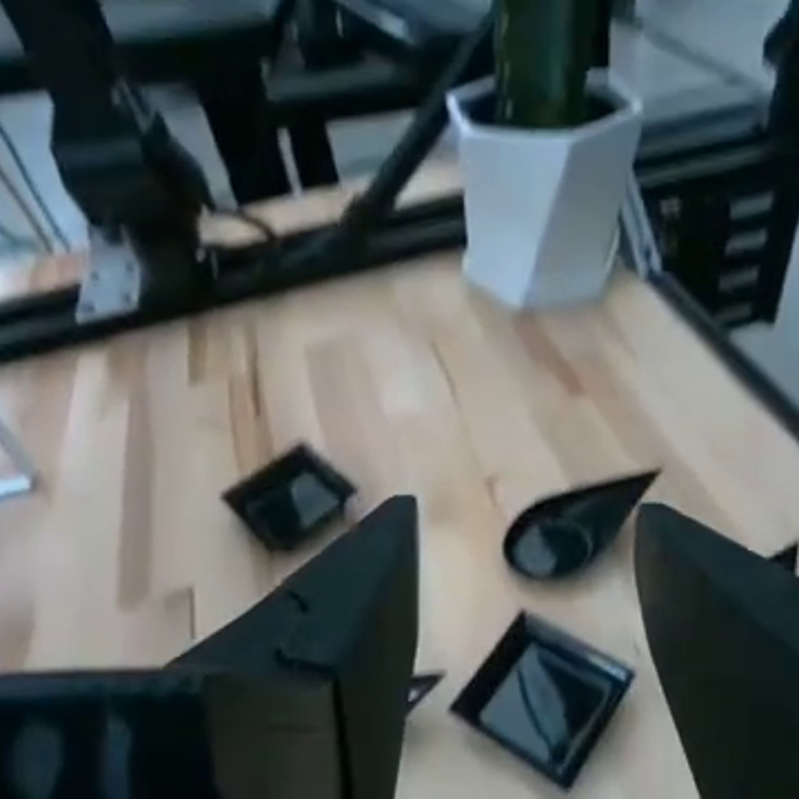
Hey, can you tell me if the small black square plate at <540, 698> is wider than 2.9in? Reply YES or NO. NO
Which way sideways should the small black square plate at <540, 698> move so that it sits halfway across the photo horizontally? left
